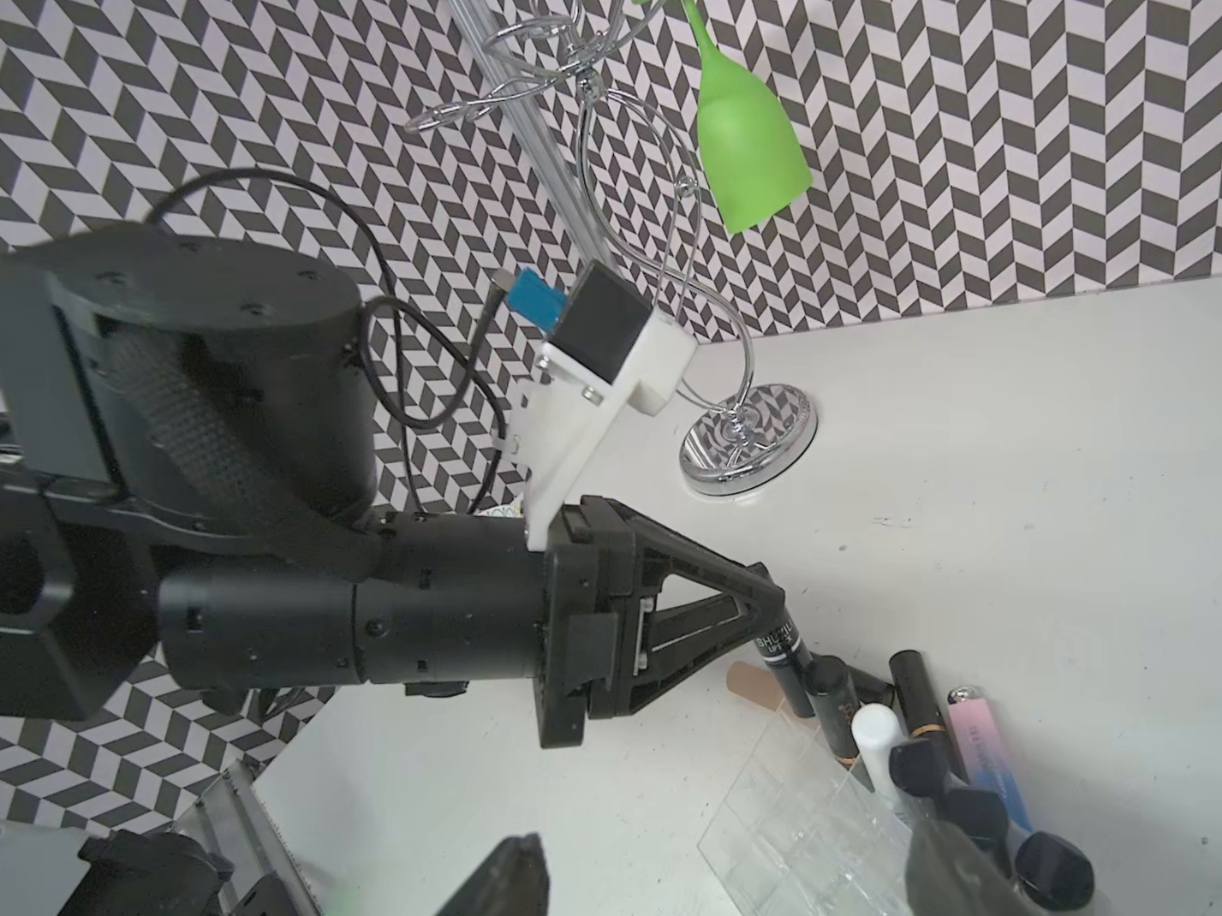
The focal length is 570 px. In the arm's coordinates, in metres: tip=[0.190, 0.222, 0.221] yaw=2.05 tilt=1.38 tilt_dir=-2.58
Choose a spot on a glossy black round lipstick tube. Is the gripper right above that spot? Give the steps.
Glossy black round lipstick tube: pixel (791, 651)
Going straight down, the gripper lands: below the picture
Offset right in the picture ≈ -0.006 m
Offset up in the picture ≈ 0.136 m
Picture right, in the arm's axes = (cos(yaw), sin(yaw)) = (cos(2.05), sin(2.05)) = (-0.461, 0.887)
Picture up, in the arm's axes = (-sin(yaw), cos(yaw)) = (-0.887, -0.461)
Move = offset right × picture right + offset up × picture up = -0.006 × (-0.461, 0.887) + 0.136 × (-0.887, -0.461) = (-0.118, -0.068) m
Goal = tip + move = (0.190, 0.222) + (-0.118, -0.068) = (0.072, 0.154) m
Length of the move = √((-0.118)² + (-0.068)²) = 0.136 m
Lined up (within 0.02 m)? 0.136 ≥ 0.02, so no
